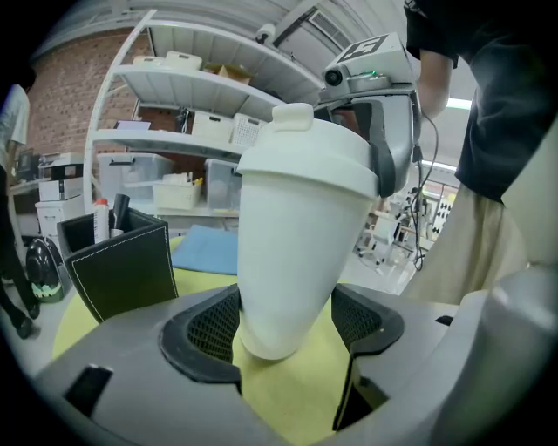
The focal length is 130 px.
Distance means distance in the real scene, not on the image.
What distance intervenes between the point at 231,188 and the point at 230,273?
2.104 ft

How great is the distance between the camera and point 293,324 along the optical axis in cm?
7.2

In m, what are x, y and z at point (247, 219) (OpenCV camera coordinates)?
(-0.017, -0.001, 0.061)

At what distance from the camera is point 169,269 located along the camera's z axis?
4.06 inches

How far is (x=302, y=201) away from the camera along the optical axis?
4.7 centimetres

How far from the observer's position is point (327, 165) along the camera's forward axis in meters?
0.041

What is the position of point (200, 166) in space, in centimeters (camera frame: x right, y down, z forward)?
(-82.4, -55.3, 114.6)

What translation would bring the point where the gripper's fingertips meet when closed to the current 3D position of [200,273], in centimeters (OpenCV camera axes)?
(-14.8, 3.6, 8.6)

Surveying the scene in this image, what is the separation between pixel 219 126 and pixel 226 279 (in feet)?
2.853

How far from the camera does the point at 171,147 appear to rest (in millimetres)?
716

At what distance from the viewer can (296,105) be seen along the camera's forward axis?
0.138 ft

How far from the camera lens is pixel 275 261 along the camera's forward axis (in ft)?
0.187

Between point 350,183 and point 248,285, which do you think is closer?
point 350,183

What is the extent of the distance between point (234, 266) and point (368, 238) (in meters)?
3.102

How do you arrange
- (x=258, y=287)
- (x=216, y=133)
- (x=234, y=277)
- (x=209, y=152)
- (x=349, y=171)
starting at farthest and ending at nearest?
(x=209, y=152), (x=216, y=133), (x=234, y=277), (x=258, y=287), (x=349, y=171)

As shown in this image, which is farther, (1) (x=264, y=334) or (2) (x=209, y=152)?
(2) (x=209, y=152)

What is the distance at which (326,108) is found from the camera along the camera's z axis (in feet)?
0.338

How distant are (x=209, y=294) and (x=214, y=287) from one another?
146 mm

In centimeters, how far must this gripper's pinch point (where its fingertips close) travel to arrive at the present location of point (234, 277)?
14.5

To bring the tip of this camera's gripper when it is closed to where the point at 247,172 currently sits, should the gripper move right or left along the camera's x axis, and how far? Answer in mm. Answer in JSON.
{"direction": "left", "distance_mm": 23}

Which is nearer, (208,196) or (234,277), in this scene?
(234,277)

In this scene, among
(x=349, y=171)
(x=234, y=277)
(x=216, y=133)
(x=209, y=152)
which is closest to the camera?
(x=349, y=171)

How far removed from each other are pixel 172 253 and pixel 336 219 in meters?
0.300

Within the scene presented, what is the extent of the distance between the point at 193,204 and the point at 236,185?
291 mm

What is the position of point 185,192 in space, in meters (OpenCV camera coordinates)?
(-0.539, -0.159, 0.623)

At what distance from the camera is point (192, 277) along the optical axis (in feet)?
0.601

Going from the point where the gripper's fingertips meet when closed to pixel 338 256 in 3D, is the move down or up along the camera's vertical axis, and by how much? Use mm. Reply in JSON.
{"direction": "up", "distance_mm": 37}
